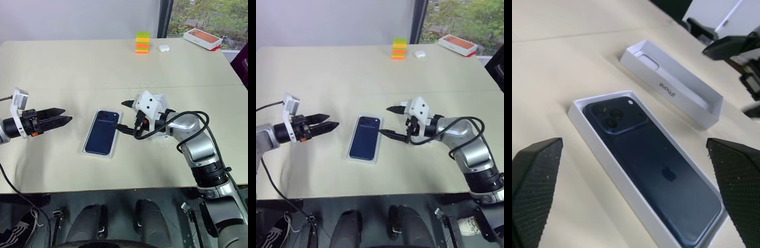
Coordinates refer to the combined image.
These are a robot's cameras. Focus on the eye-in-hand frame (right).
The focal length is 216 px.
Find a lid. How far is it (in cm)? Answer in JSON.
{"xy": [681, 98], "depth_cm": 32.6}
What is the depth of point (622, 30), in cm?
41.5
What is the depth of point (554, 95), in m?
0.224
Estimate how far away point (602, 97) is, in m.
0.236
